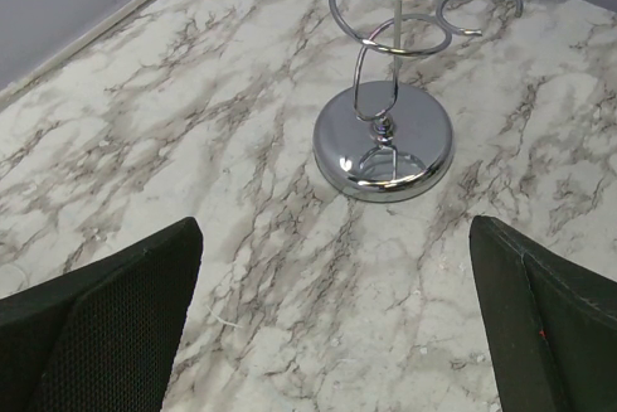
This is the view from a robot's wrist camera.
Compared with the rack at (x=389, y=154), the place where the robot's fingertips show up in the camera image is lower.
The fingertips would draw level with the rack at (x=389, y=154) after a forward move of 24.6 centimeters.
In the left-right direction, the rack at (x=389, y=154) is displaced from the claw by 3.9 centimeters to the right.
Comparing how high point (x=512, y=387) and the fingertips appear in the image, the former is lower.
